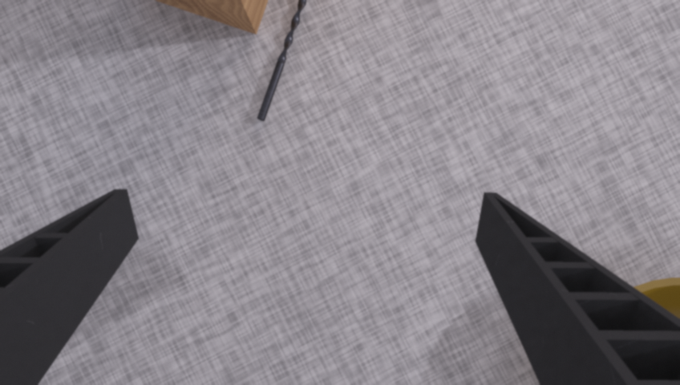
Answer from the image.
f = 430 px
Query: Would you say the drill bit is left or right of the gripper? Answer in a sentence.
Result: Compared with the jaws, the drill bit is off to the left.
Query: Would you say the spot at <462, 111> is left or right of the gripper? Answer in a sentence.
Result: Compared with the jaws, the spot at <462, 111> is off to the right.
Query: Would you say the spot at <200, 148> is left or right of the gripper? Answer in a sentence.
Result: Compared with the jaws, the spot at <200, 148> is off to the left.
